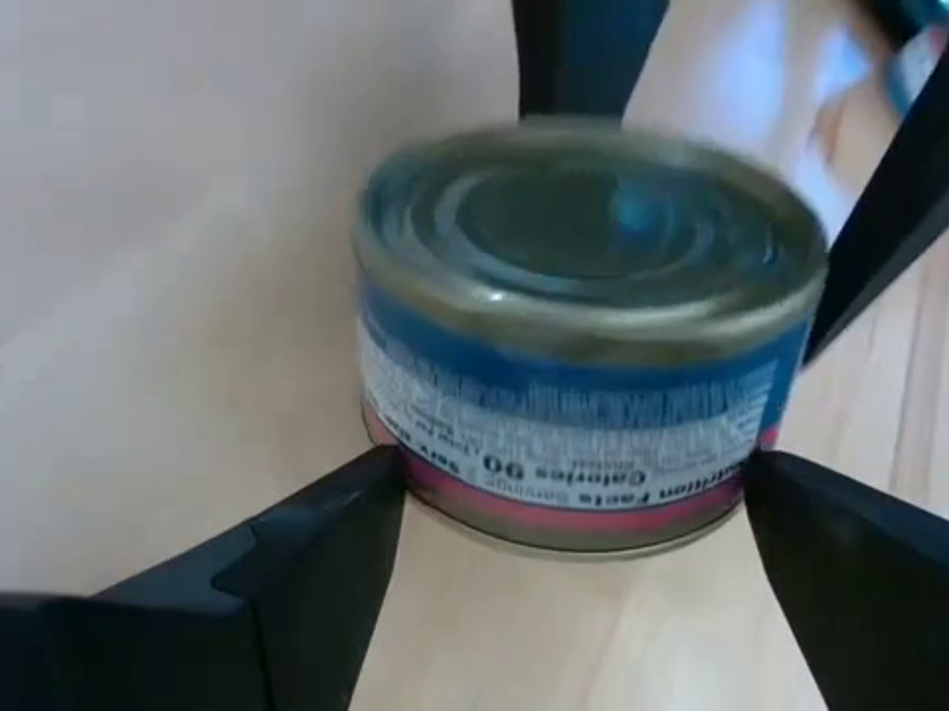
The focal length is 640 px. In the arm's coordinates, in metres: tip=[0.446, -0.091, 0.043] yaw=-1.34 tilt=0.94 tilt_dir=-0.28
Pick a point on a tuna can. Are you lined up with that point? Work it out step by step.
Tuna can: pixel (594, 259)
Where the gripper would land if lowered straight down: (558, 472)
Offset right in the picture ≈ -0.013 m (measured parallel to the ground, though from here the point appears right of the landing spot)
Offset up in the picture ≈ 0.023 m
Picture right, in the arm's axes = (cos(yaw), sin(yaw)) = (cos(-1.34), sin(-1.34)) = (0.229, -0.973)
Picture up, in the arm's axes = (-sin(yaw), cos(yaw)) = (0.973, 0.229)
Move = offset right * picture right + offset up * picture up = -0.013 * (0.229, -0.973) + 0.023 * (0.973, 0.229) = (0.019, 0.018) m
Target = tip + move = (0.446, -0.091) + (0.019, 0.018) = (0.465, -0.073) m
Length of the move = sqrt(0.019^2 + 0.018^2) = 0.026 m
Lined up (within 0.02 m)? 0.026 >= 0.02, so no
